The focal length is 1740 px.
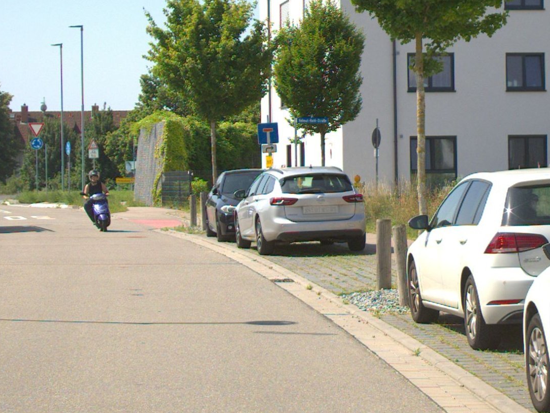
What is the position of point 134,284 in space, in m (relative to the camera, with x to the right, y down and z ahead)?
(-1.86, 1.02, 22.99)

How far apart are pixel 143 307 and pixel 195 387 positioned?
7.27 meters

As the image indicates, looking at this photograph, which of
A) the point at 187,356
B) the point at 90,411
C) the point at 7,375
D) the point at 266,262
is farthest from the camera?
the point at 266,262

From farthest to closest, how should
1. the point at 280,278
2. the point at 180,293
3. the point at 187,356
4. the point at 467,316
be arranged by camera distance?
the point at 280,278
the point at 180,293
the point at 467,316
the point at 187,356

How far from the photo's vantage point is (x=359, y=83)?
1960 inches

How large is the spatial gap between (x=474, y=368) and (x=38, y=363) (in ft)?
11.0

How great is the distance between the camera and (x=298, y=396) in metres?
11.6

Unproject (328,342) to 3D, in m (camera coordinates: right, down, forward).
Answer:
(0.47, 1.18, 15.25)

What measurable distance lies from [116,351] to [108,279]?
31.6 ft

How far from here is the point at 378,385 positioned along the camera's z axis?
12299 millimetres

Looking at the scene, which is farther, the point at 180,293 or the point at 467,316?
the point at 180,293

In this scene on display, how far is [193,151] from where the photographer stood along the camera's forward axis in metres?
74.8

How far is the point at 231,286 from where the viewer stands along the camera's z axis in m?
22.8

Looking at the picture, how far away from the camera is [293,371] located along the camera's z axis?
13.1 m

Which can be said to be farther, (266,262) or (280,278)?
(266,262)

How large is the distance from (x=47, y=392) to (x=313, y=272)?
1326 centimetres

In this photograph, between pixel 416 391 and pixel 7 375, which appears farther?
pixel 7 375

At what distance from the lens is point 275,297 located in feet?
68.3

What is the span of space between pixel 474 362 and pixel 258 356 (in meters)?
1.80

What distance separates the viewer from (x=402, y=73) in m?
59.7

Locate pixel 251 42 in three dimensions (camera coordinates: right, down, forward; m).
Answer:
(-0.57, -3.93, 42.08)

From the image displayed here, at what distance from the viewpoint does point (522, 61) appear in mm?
60489

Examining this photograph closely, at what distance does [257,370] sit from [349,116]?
3775 cm
